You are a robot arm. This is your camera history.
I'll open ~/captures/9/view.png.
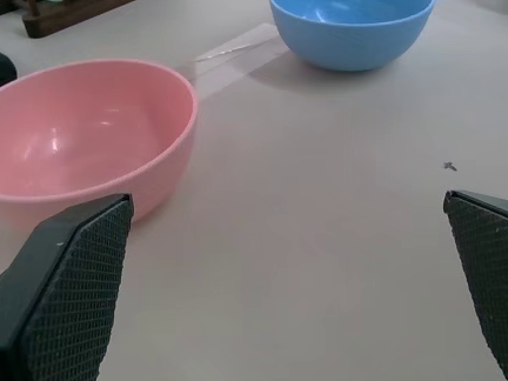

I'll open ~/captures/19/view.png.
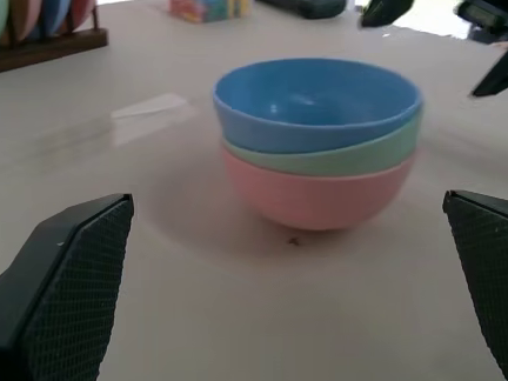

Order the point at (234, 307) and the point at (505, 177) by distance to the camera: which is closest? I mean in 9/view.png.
the point at (234, 307)

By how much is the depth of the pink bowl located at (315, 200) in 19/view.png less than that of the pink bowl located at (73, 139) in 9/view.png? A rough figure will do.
2 inches

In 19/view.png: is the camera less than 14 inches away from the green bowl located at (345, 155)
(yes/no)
yes

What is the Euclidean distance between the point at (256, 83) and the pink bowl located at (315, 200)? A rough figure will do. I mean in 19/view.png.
4 inches

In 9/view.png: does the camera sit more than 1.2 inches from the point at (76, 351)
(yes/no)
yes

